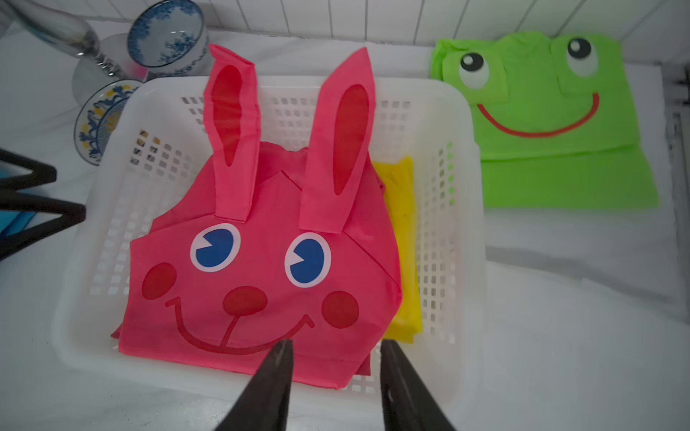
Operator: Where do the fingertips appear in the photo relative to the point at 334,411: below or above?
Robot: Above.
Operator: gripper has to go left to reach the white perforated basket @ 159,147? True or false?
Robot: True.
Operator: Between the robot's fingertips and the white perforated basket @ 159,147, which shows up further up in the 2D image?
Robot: The white perforated basket @ 159,147.
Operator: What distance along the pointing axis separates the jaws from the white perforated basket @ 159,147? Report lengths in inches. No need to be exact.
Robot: 9 in.
